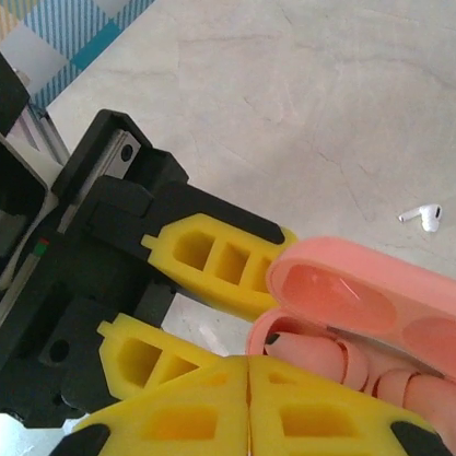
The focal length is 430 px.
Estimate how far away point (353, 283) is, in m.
0.093
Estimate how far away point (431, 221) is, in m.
0.346
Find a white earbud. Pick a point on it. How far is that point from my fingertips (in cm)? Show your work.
Where the fingertips would meet: at (247, 377), depth ≈ 9.3 cm
White earbud: at (432, 213), depth ≈ 34.4 cm
Ahead = object depth − fingertip depth = 34.4 − 9.3 = 25.1 cm
Right of the fingertips ≈ 15.3 cm
Down from the fingertips ≈ -3.7 cm
Total distance = √(ahead² + right² + down²) = √(25.1² + 15.3² + (-3.7)²) = 29.6 cm
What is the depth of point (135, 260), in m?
0.127
